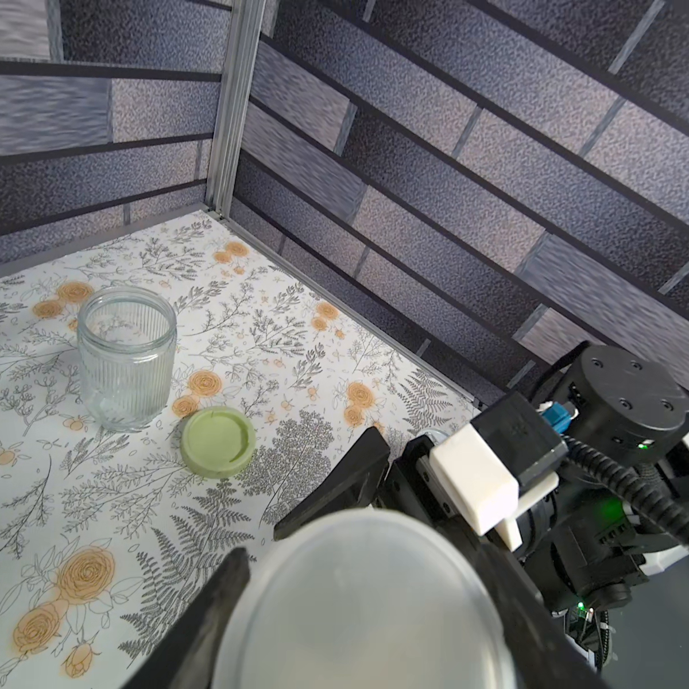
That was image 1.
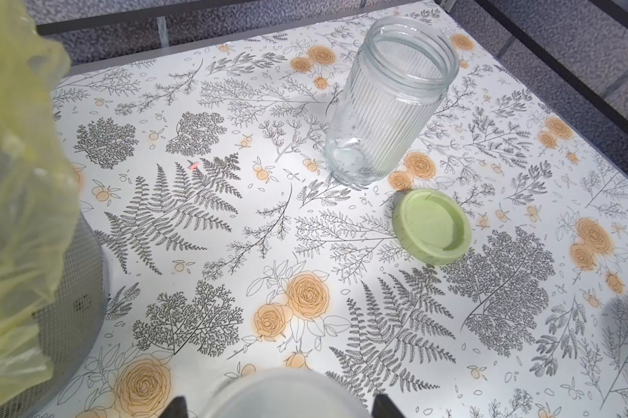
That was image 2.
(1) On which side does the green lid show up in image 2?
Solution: right
